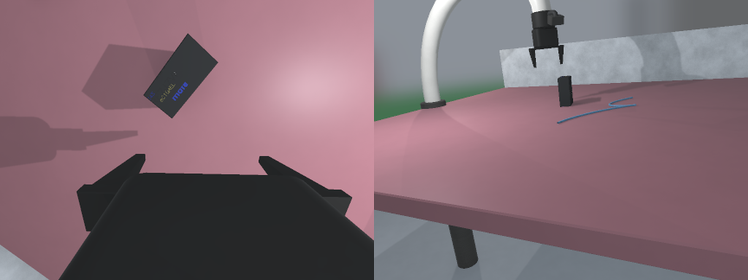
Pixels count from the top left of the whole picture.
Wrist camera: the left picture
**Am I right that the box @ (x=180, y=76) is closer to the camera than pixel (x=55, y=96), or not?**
yes

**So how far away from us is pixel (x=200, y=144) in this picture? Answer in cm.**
around 24.2cm

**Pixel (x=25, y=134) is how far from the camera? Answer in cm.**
around 24.7cm

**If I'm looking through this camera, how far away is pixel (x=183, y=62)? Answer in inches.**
around 5.2in

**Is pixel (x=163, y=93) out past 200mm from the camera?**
no

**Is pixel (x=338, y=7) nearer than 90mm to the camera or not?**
no

